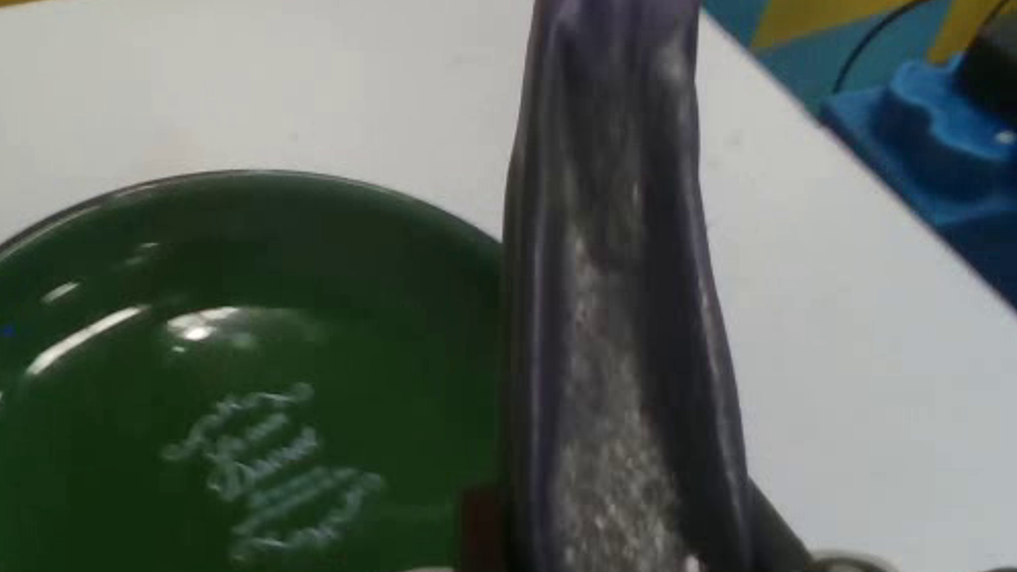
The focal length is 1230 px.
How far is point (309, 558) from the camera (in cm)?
37.4
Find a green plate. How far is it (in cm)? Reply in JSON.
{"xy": [201, 407], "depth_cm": 40.6}
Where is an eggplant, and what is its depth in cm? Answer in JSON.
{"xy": [627, 472], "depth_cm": 15.9}
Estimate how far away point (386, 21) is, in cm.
56.4
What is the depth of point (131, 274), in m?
0.423
